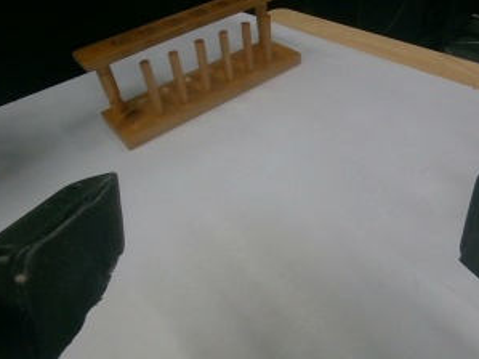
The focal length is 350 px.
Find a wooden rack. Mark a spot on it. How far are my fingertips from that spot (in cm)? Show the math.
Where the fingertips would meet: at (283, 186), depth ~ 11.2 cm
Wooden rack: at (175, 101), depth ~ 38.0 cm
Forward = object depth - fingertip depth = 38.0 - 11.2 = 26.8 cm
Right of the fingertips ~ -9.6 cm
Down from the fingertips ~ -7.6 cm
Distance = sqrt(forward**2 + right**2 + down**2) = sqrt(26.8**2 + (-9.6)**2 + (-7.6)**2) = 29.5 cm
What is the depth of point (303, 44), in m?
0.491
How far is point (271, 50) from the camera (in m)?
0.446
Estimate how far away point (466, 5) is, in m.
1.590
